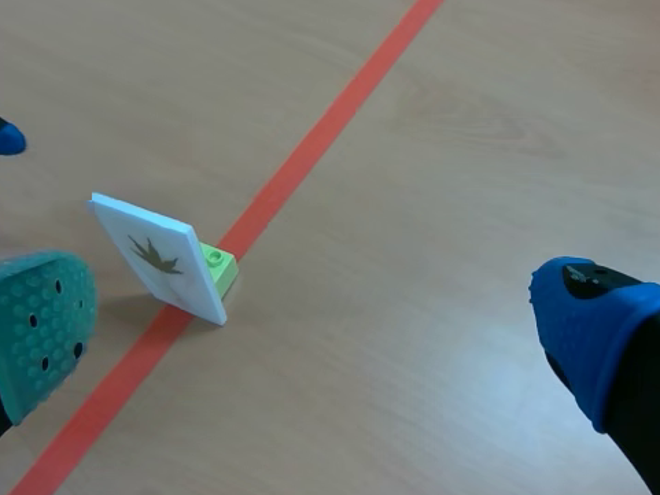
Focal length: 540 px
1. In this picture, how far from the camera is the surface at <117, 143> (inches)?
Approximately 16.4 inches.
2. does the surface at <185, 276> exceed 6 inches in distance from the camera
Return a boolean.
True
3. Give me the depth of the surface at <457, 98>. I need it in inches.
Approximately 16.6 inches.
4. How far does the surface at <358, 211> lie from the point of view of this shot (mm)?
Approximately 372 millimeters.
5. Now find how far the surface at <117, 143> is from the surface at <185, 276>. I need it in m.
Approximately 0.179 meters.
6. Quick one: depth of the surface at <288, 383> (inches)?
Approximately 12.3 inches.
